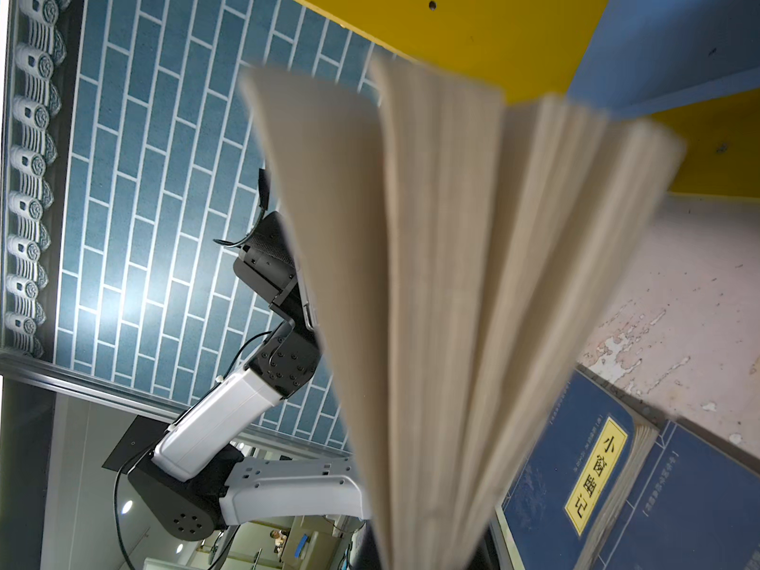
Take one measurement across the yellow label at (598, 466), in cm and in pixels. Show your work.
Physical span ≈ 9.1 cm
Opposite edges: (571, 521), (619, 425)
Span in pixels = √((619 - 571)² + (521 - 425)²) = 107 px
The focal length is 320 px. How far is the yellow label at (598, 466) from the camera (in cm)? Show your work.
Distance = focal length · physical span / span in pixels = 320 · 9.1 / 107 = 27.2 cm
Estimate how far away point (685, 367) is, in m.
0.249
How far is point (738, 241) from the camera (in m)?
0.243
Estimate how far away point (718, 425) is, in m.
0.216
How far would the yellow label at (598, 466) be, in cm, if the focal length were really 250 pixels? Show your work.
Distance = focal length · physical span / span in pixels = 250 · 9.1 / 107 = 21.3 cm
